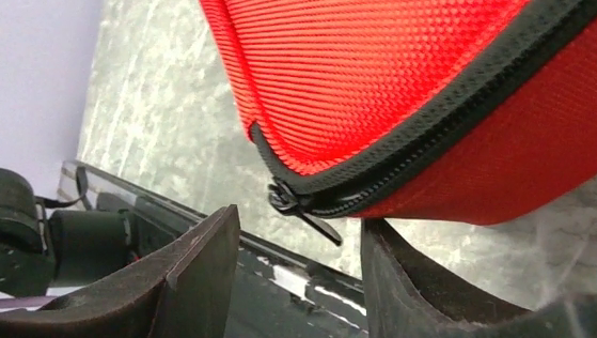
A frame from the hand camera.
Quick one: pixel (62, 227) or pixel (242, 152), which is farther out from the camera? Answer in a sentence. Pixel (62, 227) is further away.
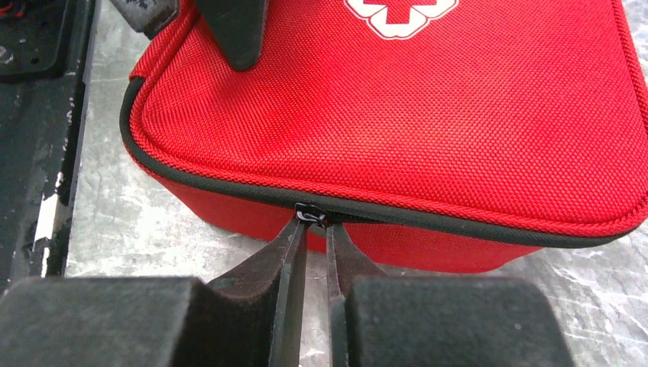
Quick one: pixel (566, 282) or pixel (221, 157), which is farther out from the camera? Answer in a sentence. Pixel (566, 282) is further away.
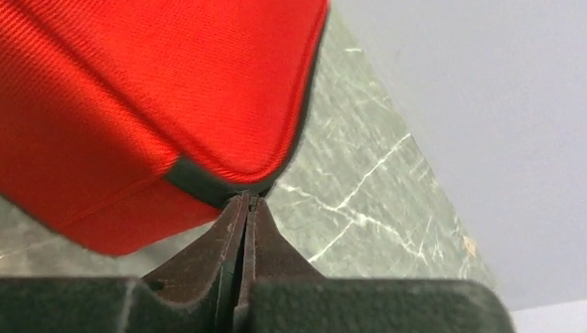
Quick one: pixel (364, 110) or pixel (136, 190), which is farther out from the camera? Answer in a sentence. Pixel (364, 110) is further away.
